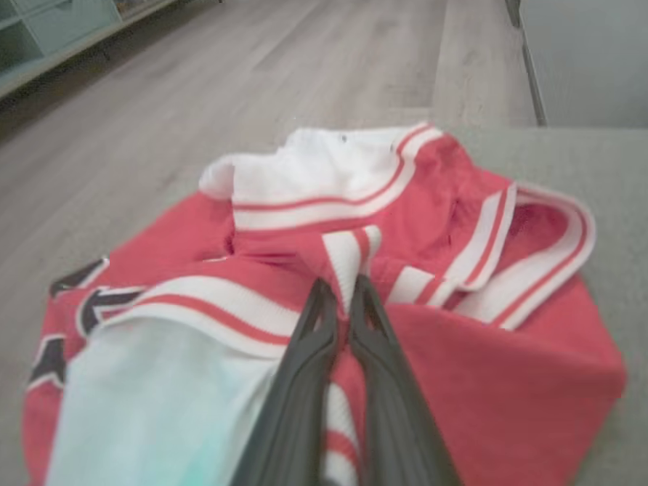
The camera sees the surface at [534, 223] at a depth of 0.149 m.
The depth of the surface at [626, 261] is 0.144 m.
Along the camera's viewing axis, the surface at [229, 49] is 1.720 m out.
Depth-wise, the surface at [78, 317] exceeds the surface at [626, 305] by 0.027 m.
In the depth comparison of the surface at [499, 198] and the surface at [134, 41], the closer one is the surface at [499, 198].
